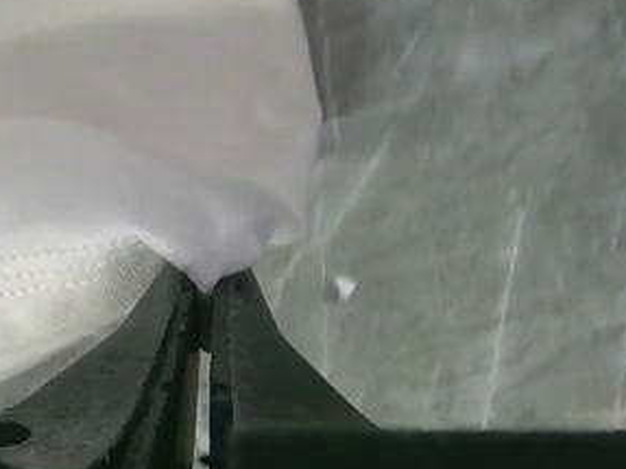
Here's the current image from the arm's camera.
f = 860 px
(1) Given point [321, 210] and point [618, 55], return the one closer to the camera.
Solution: It looks like point [618, 55] is nearer.
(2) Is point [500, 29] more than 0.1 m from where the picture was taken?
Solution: yes
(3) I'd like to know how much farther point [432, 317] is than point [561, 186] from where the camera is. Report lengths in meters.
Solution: Depth difference is 0.034 m.
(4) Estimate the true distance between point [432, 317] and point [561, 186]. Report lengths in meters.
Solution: Straight line: 0.057 m.
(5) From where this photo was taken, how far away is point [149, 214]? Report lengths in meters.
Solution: About 0.143 m from the camera.
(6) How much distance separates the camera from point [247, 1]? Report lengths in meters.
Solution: 0.201 m, roughly.
